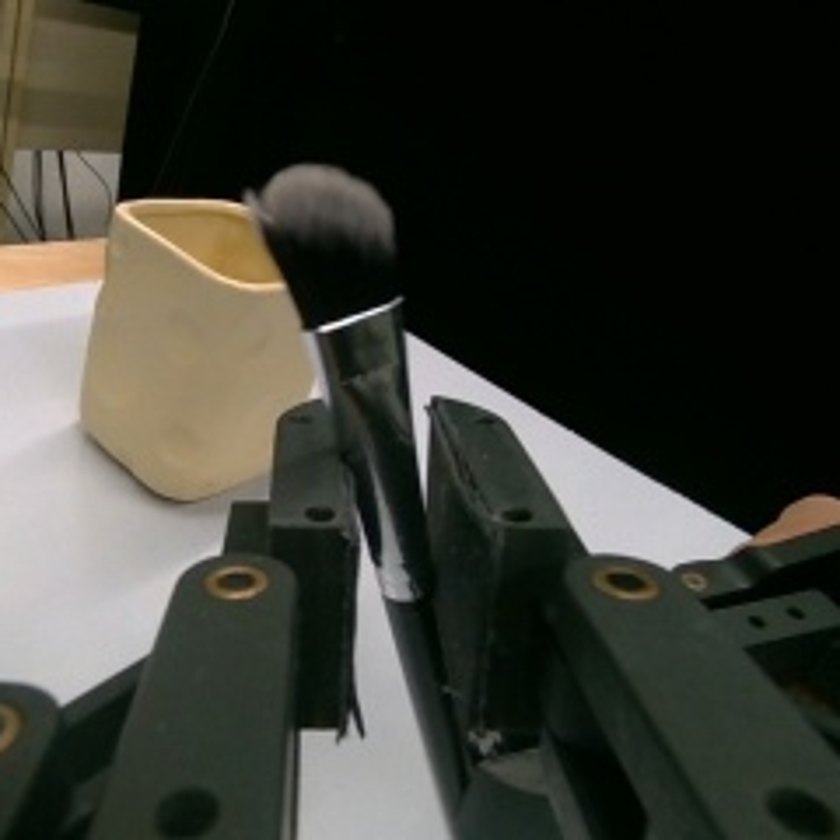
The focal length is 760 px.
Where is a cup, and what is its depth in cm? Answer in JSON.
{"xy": [197, 376], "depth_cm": 29.5}
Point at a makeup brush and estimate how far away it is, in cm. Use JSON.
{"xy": [320, 211], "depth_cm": 8.7}
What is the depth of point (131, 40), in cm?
156.8
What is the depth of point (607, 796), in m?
0.069
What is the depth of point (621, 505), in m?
0.458
